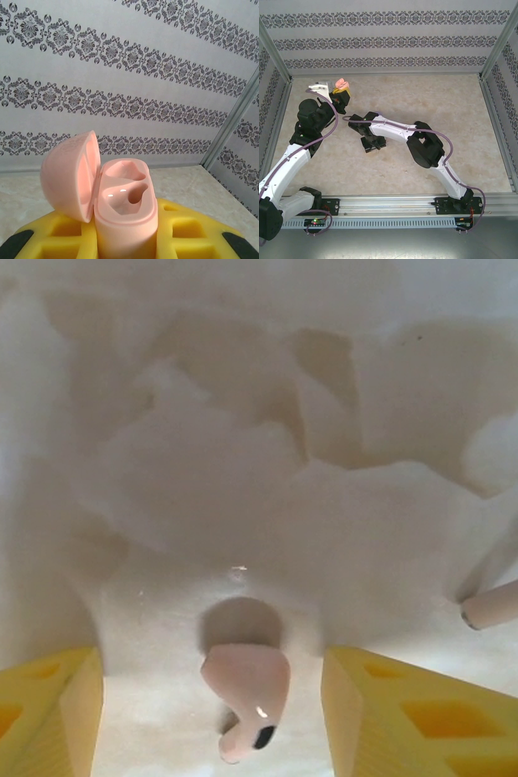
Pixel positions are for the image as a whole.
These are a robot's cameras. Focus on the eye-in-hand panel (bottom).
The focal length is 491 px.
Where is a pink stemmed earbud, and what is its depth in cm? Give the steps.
Position in the image: (248, 691)
Edge pixels: (239, 644), (263, 746)
Apparent size = sqrt((263 - 239)^2 + (746 - 644)^2) = 105 px
Actual size ≈ 2.1 cm
Distance = focal length * actual size / apparent size = 491 * 2.1 / 105 = 9.8 cm
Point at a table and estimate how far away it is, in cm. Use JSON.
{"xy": [184, 367], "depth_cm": 7.3}
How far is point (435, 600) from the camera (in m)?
0.095
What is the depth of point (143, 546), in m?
0.085
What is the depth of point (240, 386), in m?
0.075
